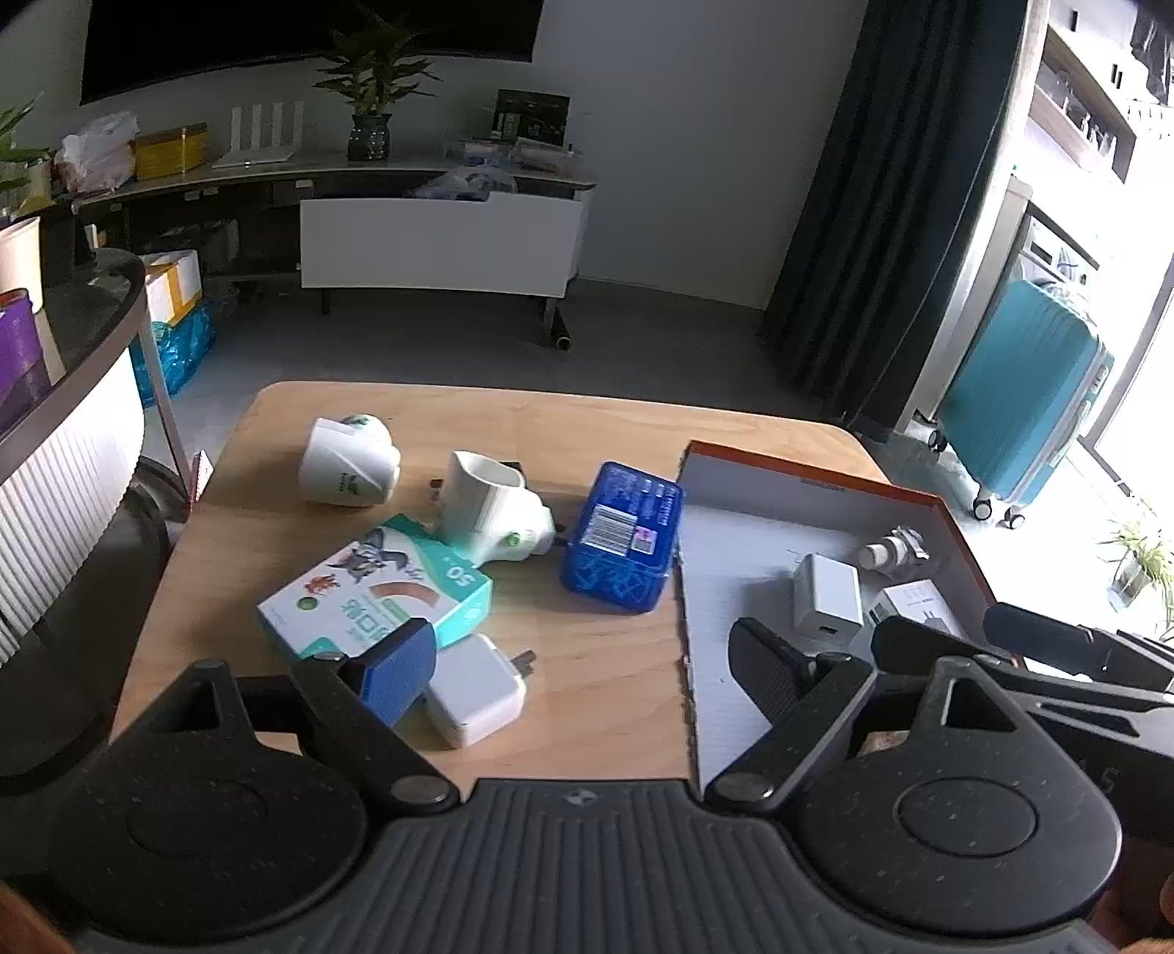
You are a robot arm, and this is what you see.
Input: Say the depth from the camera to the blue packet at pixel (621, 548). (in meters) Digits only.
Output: 0.294
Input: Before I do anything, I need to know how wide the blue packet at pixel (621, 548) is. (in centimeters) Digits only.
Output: 5.6
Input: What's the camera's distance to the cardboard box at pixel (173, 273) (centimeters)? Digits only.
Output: 83.8
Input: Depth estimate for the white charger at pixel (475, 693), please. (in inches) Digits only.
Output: 8.5
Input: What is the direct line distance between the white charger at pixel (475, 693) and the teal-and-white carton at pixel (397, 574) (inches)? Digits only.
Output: 2.8
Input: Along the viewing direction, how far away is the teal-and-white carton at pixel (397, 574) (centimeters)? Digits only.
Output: 25.1
